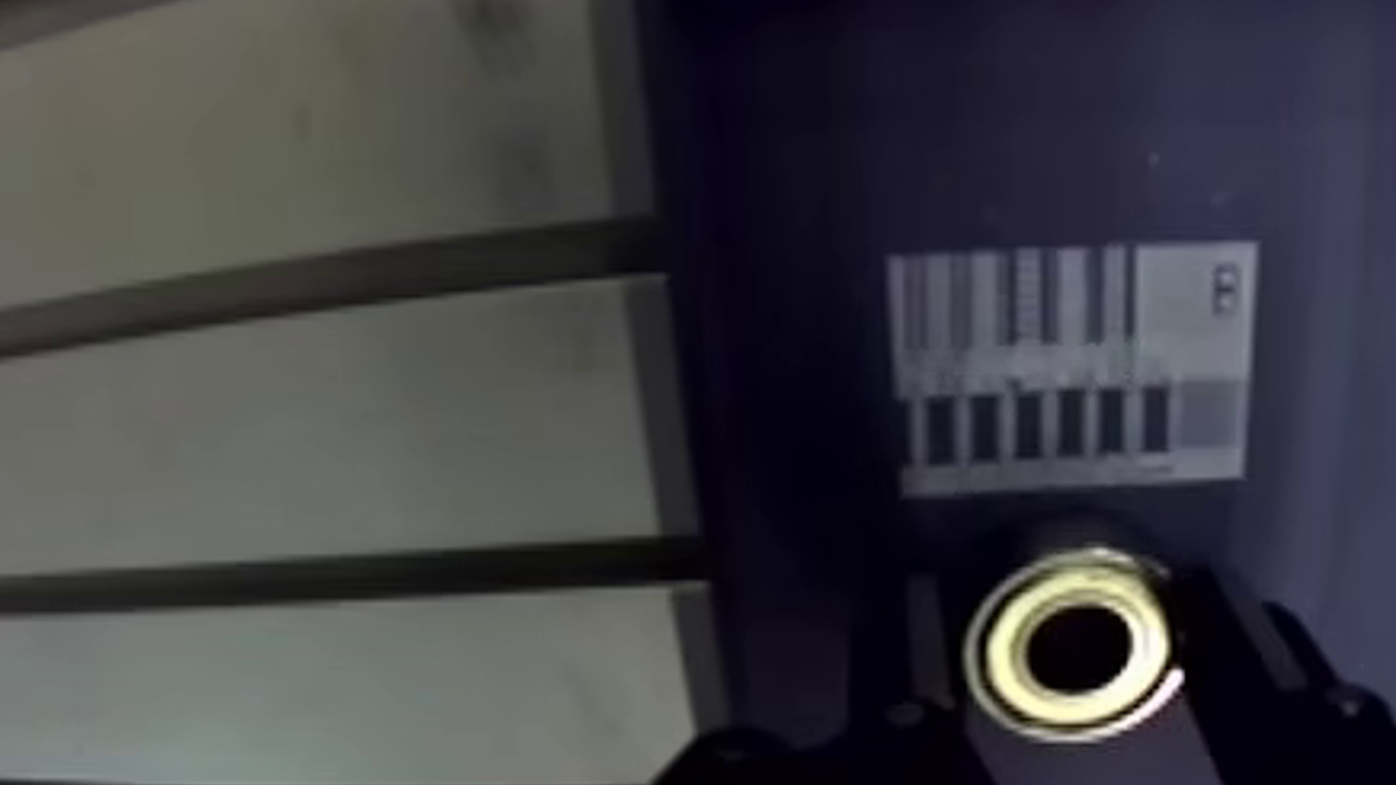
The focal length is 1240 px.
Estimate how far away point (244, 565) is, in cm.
19.1
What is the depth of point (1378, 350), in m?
0.17
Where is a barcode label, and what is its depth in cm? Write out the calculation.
Location: (1071, 350)
Opposite edges: (894, 375), (1249, 361)
Size in pixels = √((1249 - 894)² + (375 - 361)²) = 355 px
Real size ≈ 5.0 cm
Distance from the camera = focal length · real size / size in pixels = 1240 · 5.0 / 355 = 17.5 cm
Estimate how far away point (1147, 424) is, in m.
0.17
